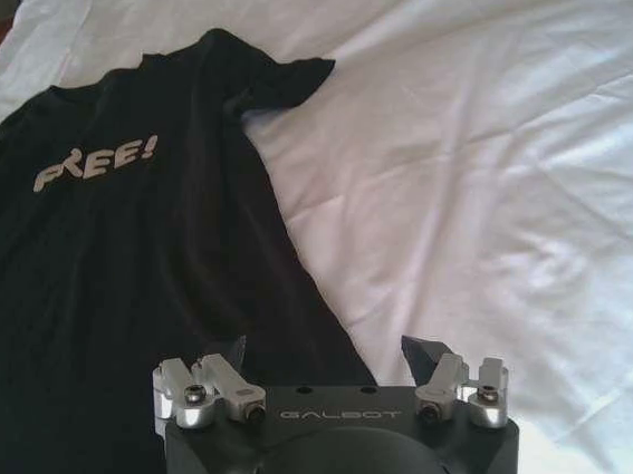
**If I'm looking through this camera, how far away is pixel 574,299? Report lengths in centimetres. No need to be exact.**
About 30 centimetres

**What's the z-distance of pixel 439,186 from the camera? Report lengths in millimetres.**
About 380 millimetres

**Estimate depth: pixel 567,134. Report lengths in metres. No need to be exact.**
About 0.38 metres

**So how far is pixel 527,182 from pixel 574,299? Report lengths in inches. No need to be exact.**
About 4 inches

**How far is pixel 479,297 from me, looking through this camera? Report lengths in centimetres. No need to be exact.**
About 31 centimetres

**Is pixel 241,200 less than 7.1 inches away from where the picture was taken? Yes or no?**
No

